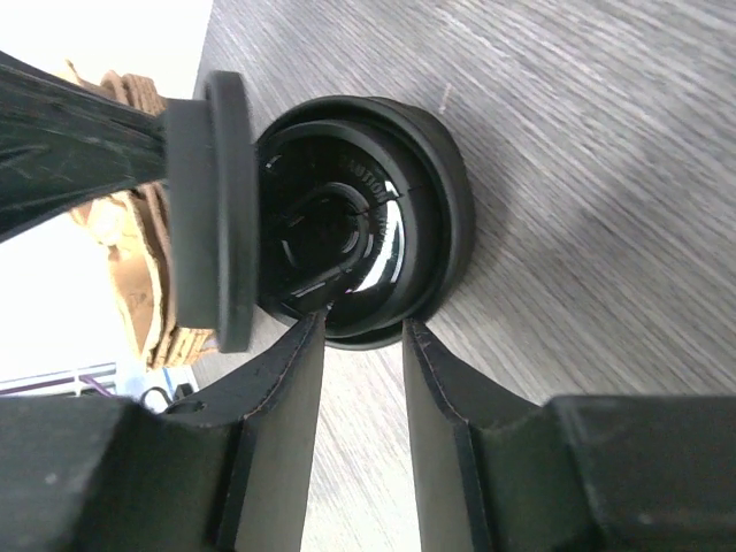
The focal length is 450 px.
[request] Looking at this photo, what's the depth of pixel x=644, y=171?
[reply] 12.1 centimeters
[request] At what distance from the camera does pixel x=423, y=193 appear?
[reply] 14.7 centimeters
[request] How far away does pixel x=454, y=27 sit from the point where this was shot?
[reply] 16.5 centimeters
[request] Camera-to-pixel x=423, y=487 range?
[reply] 9.4 centimeters
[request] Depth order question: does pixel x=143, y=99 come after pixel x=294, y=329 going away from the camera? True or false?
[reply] true
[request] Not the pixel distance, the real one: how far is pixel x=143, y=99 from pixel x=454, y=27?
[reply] 23.4 centimeters
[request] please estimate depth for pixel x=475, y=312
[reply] 16.7 centimeters
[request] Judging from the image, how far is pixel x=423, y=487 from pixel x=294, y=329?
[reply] 5.6 centimeters
